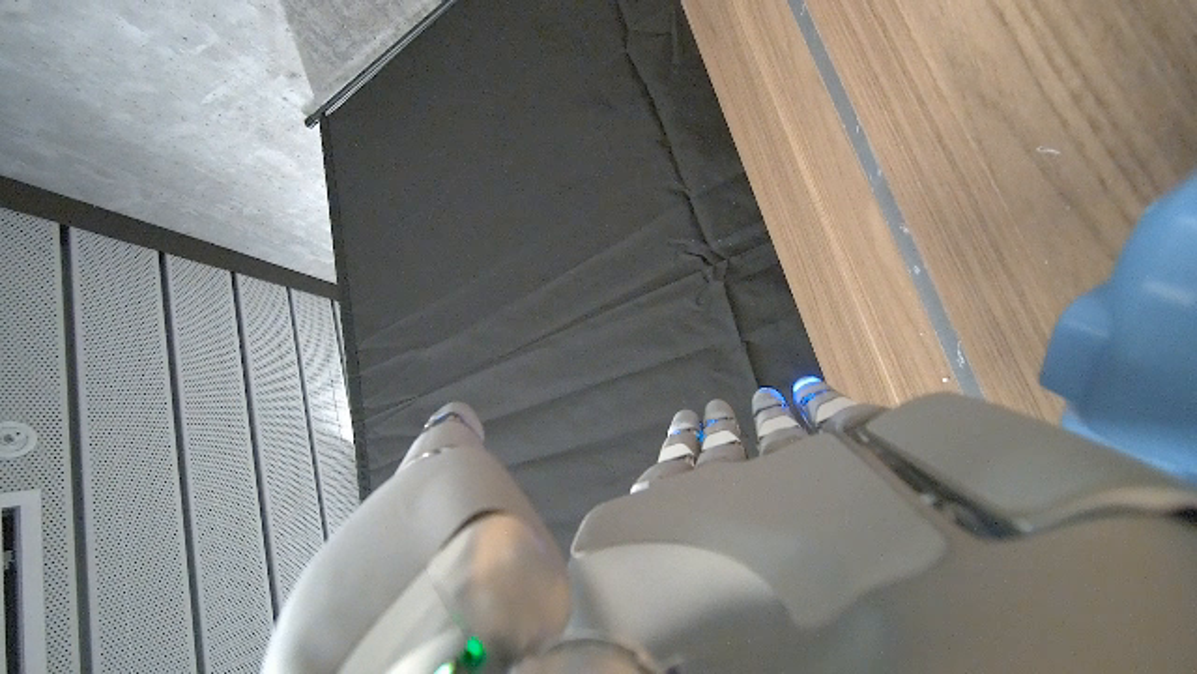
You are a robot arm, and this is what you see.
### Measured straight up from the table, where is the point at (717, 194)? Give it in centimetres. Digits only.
2.3

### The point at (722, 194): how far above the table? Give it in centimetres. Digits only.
1.7

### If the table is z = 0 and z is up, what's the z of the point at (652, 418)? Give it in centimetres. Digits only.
21.9

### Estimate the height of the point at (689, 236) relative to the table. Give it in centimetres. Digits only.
8.1

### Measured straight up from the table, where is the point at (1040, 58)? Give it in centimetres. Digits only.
0.0

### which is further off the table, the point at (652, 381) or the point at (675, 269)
point at (652, 381)

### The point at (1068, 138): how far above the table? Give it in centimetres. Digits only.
0.0

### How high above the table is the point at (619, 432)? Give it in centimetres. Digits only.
27.7

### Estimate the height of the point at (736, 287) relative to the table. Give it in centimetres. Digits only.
4.2

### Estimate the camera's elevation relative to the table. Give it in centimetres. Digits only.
13.7

